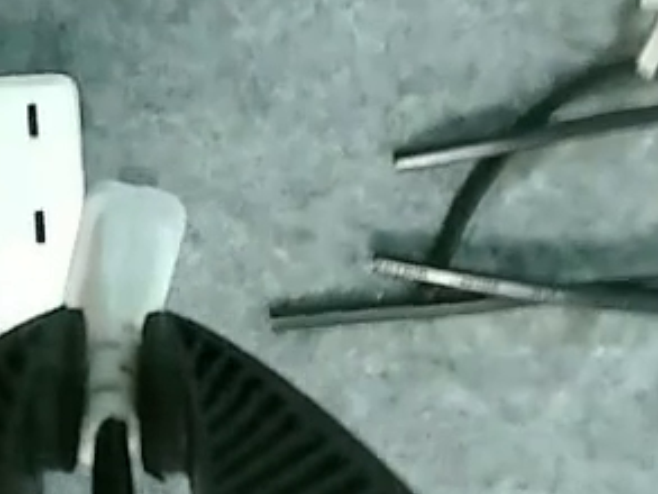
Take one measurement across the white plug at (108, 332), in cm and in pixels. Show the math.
Real span ≈ 3.9 cm
Edges: (78, 465), (142, 185)
Apparent span = sqrt((142 - 78)^2 + (465 - 185)^2) = 287 px
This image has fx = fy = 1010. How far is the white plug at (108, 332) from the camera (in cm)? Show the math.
Distance from the camera = focal length * real span / apparent span = 1010 * 3.9 / 287 = 13.7 cm
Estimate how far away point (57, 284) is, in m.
0.205
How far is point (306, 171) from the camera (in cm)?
22.8
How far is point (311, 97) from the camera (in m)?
0.228
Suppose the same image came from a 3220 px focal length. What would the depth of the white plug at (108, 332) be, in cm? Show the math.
Distance from the camera = focal length * real span / apparent span = 3220 * 3.9 / 287 = 43.8 cm
